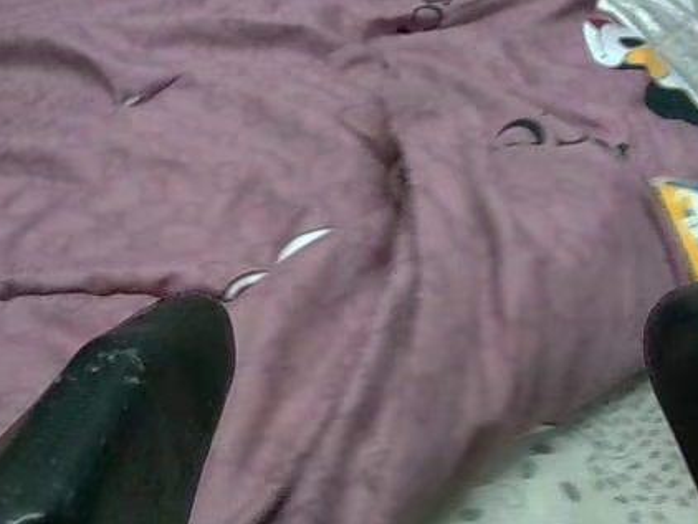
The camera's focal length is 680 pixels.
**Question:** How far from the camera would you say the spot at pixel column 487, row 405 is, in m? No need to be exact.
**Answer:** 0.18 metres

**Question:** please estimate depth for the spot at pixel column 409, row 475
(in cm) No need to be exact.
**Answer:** 16 centimetres

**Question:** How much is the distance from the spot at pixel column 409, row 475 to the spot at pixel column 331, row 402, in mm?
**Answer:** 26 millimetres

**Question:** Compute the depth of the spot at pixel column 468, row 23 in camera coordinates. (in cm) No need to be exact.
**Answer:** 46 centimetres

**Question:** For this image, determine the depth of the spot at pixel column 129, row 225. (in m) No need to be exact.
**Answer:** 0.28 metres

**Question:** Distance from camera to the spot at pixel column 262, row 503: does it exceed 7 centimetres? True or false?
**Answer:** true

